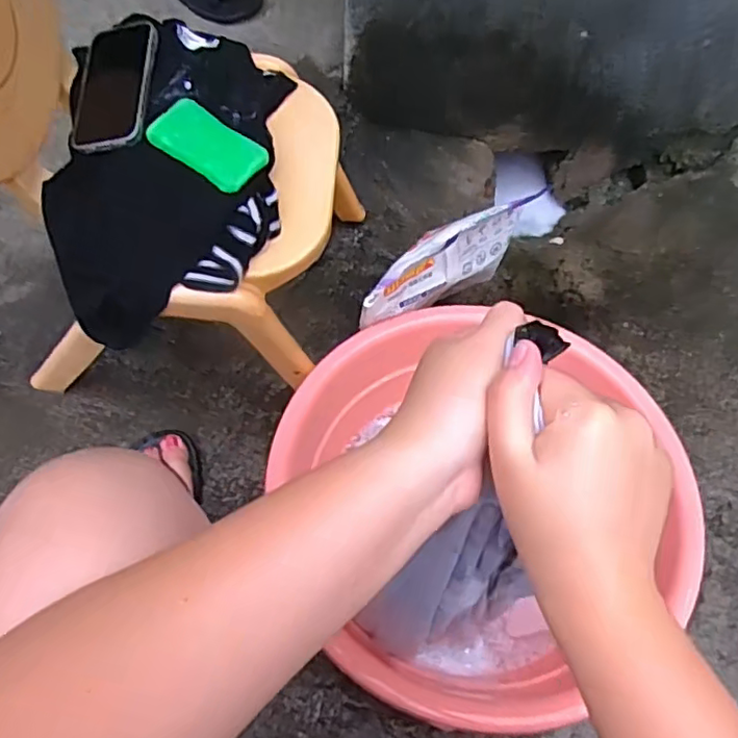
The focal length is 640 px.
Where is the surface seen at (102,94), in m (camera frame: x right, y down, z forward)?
(-0.261, -0.270, 0.625)

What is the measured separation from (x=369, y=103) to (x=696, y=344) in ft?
2.019

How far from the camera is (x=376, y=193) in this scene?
99.9 centimetres

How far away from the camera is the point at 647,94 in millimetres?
990

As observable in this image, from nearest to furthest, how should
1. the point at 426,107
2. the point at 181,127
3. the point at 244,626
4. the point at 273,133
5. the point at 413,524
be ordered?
1. the point at 244,626
2. the point at 413,524
3. the point at 181,127
4. the point at 273,133
5. the point at 426,107

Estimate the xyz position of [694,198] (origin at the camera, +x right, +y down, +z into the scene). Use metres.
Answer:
(0.539, -0.283, 1.037)

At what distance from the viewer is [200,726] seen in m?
0.246

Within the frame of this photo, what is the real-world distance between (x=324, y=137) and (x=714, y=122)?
0.749 m

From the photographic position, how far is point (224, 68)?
64.9cm

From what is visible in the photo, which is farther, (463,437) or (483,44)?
(483,44)

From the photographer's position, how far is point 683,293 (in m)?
0.948

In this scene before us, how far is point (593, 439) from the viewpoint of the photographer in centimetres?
26.5

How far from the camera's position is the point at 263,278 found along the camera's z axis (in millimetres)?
605

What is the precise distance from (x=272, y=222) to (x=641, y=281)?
63.0 centimetres

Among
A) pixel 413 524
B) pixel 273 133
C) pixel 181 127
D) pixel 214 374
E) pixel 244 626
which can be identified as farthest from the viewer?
pixel 214 374

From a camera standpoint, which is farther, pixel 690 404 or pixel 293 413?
pixel 690 404

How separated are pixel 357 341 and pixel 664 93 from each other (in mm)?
677

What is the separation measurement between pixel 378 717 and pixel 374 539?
516 mm

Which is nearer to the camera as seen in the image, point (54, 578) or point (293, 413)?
point (54, 578)

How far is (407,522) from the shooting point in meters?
0.274

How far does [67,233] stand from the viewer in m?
0.602

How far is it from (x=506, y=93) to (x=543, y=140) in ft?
0.430

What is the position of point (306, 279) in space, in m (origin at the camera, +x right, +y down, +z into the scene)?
(-0.093, -0.134, 0.948)
